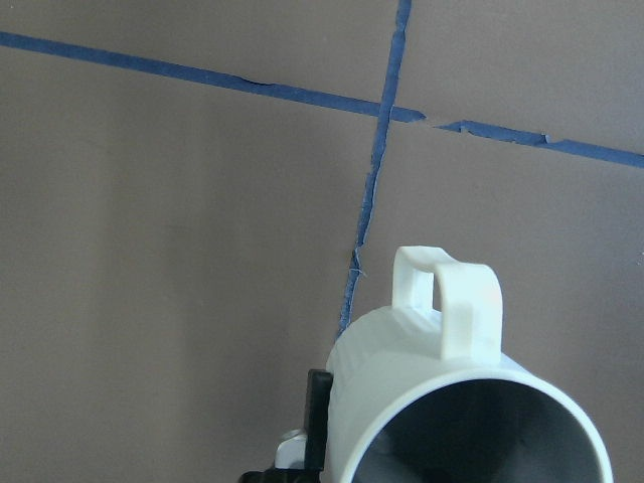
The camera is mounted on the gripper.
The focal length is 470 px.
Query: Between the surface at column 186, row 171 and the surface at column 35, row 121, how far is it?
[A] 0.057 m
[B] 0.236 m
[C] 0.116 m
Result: [C] 0.116 m
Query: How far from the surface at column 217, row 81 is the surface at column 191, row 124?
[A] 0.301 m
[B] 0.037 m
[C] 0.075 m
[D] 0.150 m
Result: [B] 0.037 m
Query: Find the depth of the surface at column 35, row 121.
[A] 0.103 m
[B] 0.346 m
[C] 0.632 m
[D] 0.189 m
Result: [B] 0.346 m
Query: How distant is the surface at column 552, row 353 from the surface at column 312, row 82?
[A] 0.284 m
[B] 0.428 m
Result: [A] 0.284 m
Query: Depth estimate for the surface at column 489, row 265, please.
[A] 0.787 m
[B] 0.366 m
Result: [B] 0.366 m
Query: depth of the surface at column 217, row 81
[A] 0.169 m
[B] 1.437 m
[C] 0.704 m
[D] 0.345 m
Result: [D] 0.345 m
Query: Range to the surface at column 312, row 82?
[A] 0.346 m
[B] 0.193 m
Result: [A] 0.346 m
